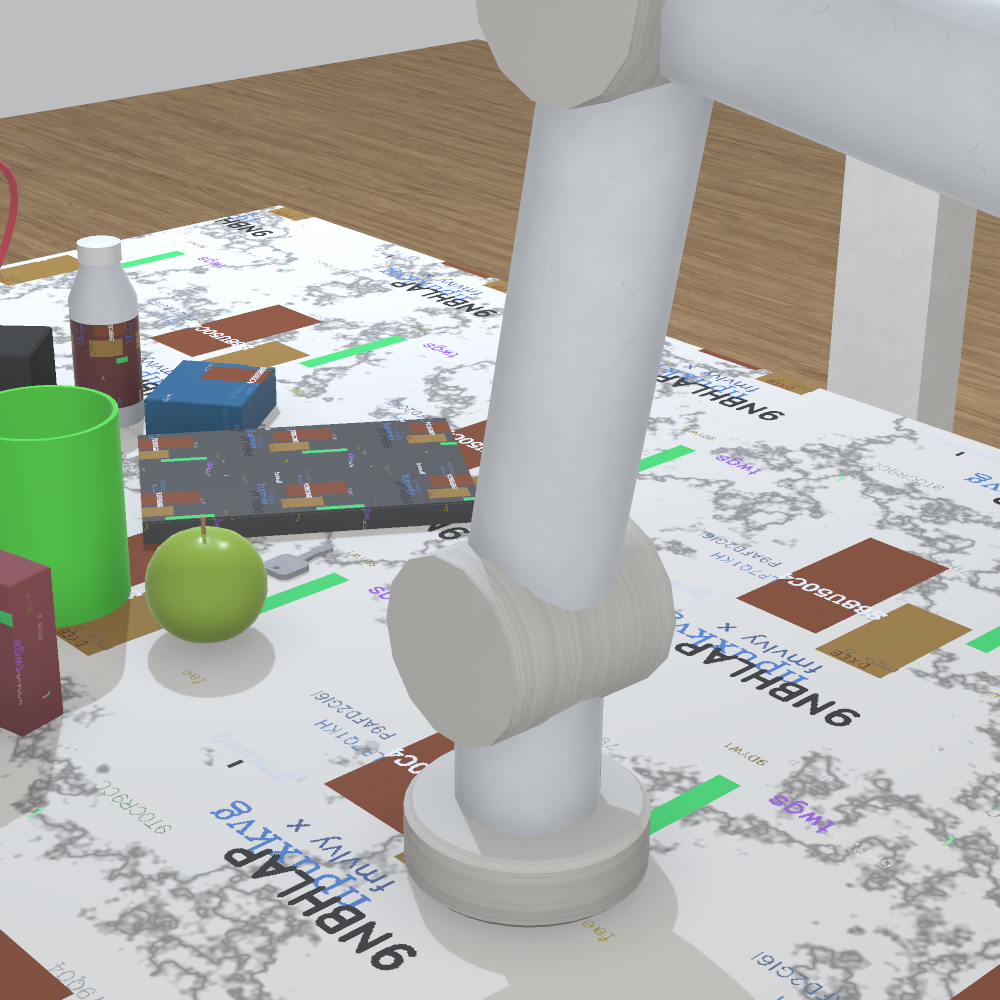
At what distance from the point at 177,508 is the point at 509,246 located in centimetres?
380.3

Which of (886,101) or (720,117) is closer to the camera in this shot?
(886,101)

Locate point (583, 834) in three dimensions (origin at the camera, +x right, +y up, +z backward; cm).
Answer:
(3.7, -14.9, -88.9)

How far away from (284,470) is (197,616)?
239 mm

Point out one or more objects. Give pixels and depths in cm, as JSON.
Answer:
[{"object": "box", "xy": [211, 398], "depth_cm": 139.0}, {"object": "book", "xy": [304, 479], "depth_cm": 130.1}]

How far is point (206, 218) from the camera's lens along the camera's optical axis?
5199mm

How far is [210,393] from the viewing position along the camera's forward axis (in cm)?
139.9

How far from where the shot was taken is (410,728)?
1.041 meters

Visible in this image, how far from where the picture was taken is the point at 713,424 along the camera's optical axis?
1.438m

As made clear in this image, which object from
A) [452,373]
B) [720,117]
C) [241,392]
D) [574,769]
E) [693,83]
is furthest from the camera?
[720,117]

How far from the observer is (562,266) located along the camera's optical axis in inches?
29.83

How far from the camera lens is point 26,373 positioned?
55.72 inches

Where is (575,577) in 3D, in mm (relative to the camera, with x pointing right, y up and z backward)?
(31, -32, -832)

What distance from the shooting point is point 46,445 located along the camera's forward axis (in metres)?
1.095

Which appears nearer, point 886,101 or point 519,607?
point 886,101

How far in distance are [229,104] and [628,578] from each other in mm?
5767

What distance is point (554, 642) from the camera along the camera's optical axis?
2.739 feet

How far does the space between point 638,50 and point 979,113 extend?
13.8cm
